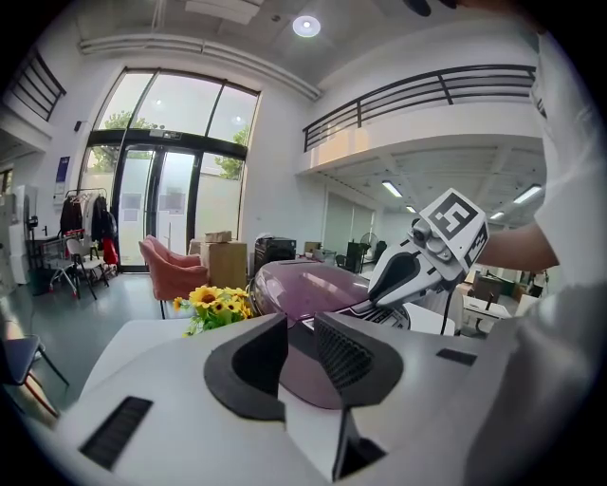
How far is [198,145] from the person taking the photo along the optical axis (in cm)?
216.9

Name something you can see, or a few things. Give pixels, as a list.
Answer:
- cooker (304,286)

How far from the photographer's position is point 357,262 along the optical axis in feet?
15.257

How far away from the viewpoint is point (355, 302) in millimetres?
205

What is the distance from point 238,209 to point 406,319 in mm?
3255

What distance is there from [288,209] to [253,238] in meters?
1.112

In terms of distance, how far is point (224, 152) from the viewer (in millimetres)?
2496

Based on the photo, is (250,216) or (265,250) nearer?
(265,250)

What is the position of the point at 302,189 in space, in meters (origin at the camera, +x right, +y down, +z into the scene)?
(0.067, -1.407, 3.559)

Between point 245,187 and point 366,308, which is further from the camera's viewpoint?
point 245,187

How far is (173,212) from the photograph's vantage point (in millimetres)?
2180

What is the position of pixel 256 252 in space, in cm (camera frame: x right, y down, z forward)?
(-78.4, 15.3, 254.7)

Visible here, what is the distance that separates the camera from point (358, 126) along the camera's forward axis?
2.048 meters

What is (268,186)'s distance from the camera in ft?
9.928

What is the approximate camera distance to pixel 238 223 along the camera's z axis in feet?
9.675

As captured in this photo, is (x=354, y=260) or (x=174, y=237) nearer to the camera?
(x=174, y=237)

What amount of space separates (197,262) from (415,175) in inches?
181.14

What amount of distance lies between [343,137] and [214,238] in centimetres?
266.9
